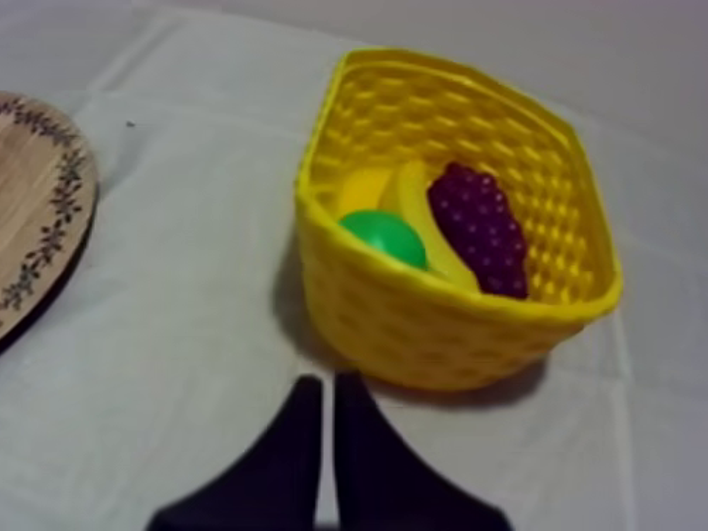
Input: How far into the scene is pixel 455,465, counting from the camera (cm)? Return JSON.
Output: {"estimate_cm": 28.4}
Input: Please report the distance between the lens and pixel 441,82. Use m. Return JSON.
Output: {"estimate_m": 0.380}
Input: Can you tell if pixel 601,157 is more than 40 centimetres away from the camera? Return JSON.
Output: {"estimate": true}
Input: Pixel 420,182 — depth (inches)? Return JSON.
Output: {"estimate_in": 15.3}
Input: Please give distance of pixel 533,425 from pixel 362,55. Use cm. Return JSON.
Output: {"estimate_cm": 26.0}
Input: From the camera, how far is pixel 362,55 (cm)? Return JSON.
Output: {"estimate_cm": 34.6}
